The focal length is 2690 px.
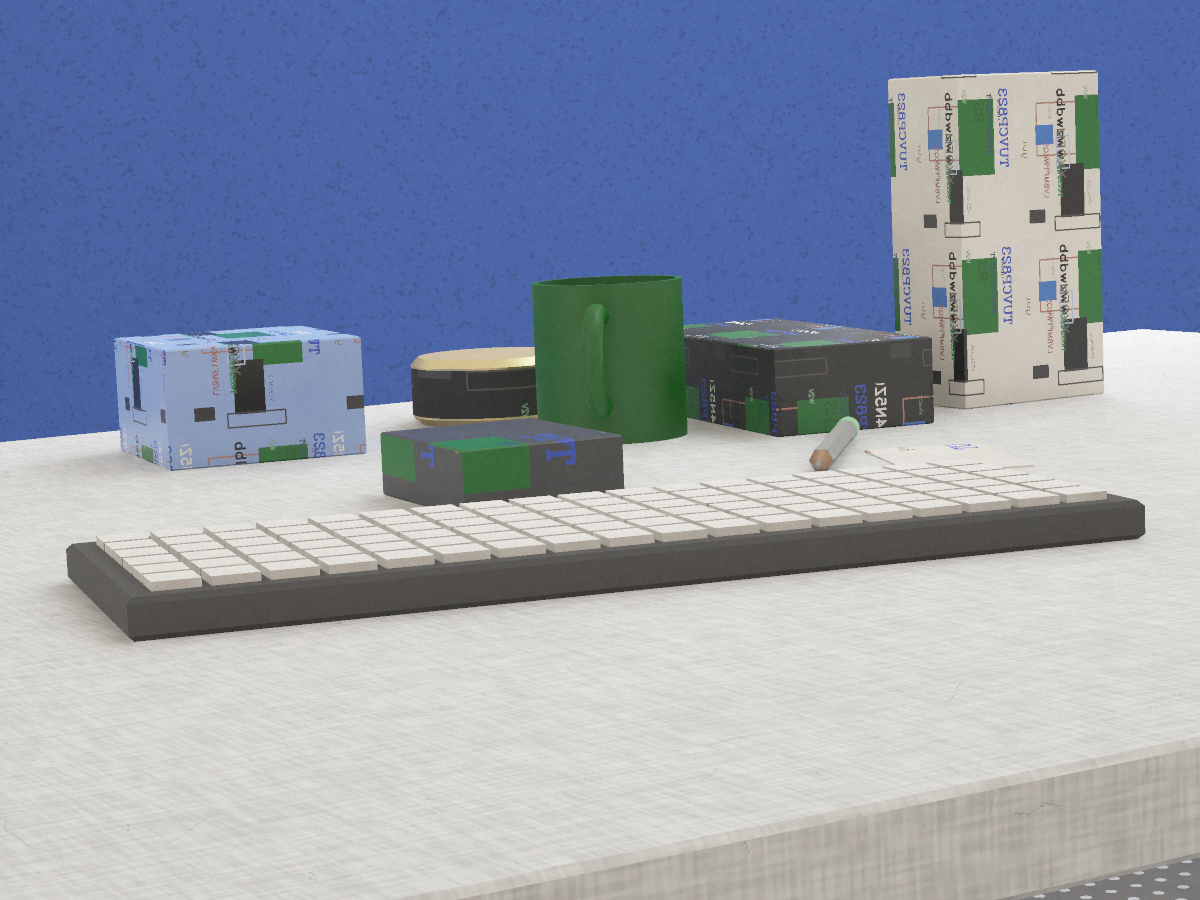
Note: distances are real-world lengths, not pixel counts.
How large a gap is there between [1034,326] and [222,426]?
42.7 centimetres

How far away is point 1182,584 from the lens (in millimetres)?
855

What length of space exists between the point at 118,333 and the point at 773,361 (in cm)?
365.7

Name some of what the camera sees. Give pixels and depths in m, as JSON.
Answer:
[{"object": "can", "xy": [474, 386], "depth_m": 1.385}, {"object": "keyboard", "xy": [581, 545], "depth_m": 0.886}]

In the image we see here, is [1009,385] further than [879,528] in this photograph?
Yes

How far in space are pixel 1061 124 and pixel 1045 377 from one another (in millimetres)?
132

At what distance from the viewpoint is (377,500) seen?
113.1 cm

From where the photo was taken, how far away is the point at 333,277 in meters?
4.86

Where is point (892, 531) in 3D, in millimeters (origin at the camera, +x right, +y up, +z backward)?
(99, -28, -913)

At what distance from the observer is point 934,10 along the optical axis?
195.54 inches

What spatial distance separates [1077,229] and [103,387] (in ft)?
11.82

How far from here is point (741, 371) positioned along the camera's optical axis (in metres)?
1.33

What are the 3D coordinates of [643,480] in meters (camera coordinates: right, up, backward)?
(0.019, -0.013, -1.159)

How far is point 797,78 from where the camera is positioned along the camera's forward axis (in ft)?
16.22

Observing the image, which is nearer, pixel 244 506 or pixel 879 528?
pixel 879 528

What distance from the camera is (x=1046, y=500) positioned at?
0.94m

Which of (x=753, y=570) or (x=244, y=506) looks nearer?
(x=753, y=570)

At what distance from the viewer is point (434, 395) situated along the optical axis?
54.96 inches
